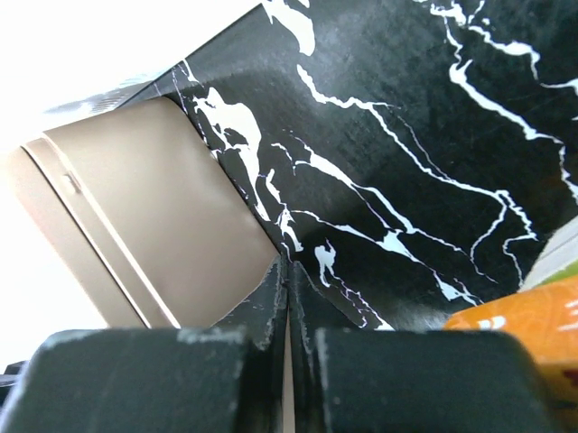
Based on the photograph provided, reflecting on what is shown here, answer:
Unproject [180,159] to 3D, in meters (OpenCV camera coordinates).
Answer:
(-0.047, -0.026, 0.148)

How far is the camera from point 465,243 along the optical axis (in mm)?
90

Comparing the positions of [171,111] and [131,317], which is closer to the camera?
[131,317]

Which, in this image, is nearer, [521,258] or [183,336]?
[183,336]

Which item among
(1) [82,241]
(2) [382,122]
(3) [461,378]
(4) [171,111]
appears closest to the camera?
(3) [461,378]

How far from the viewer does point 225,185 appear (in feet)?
0.507

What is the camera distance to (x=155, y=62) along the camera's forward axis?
0.416 ft

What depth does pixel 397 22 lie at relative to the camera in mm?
76

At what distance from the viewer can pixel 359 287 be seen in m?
0.129

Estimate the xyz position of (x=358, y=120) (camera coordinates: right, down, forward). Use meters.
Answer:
(0.018, -0.027, 0.095)

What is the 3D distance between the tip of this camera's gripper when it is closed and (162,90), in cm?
9.8

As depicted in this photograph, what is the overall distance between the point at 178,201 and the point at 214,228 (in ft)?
0.059

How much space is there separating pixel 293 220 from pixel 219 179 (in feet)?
0.131

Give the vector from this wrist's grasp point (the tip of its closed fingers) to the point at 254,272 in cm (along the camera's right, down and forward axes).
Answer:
(-1.4, 0.3, 0.1)

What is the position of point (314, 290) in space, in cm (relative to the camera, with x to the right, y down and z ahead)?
(0.7, 2.1, 10.6)

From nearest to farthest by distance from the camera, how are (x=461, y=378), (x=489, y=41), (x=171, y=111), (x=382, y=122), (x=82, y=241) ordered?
(x=461, y=378) < (x=489, y=41) < (x=382, y=122) < (x=82, y=241) < (x=171, y=111)

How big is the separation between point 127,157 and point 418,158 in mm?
109

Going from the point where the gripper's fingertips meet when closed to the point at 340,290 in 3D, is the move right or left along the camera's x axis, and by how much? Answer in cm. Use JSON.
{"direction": "right", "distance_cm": 2.1}

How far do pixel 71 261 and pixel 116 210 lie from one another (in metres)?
0.023

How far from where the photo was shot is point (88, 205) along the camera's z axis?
0.421 feet

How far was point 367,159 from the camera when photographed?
9.9cm

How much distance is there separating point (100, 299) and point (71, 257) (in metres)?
0.018

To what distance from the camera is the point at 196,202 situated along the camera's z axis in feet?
0.477

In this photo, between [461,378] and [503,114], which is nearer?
[461,378]

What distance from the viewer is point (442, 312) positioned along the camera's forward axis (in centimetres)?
10.7

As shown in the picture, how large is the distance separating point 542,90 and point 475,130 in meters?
0.014
